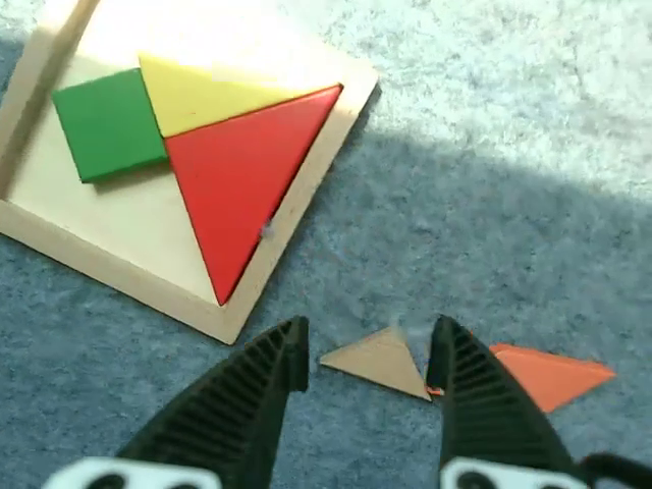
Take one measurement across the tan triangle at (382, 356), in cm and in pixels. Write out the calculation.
Physical span ~ 2.4 cm
Edges: (374, 382), (393, 327)
Apparent span = sqrt((393 - 374)**2 + (382 - 327)**2) = 58 px
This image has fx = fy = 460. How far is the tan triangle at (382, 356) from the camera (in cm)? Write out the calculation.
Distance = focal length * physical span / apparent span = 460 * 2.4 / 58 = 19.0 cm
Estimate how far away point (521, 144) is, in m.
0.181
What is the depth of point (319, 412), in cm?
19.6
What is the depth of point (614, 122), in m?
0.180
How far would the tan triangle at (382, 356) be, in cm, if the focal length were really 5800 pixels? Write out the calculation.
Distance = focal length * physical span / apparent span = 5800 * 2.4 / 58 = 240.0 cm
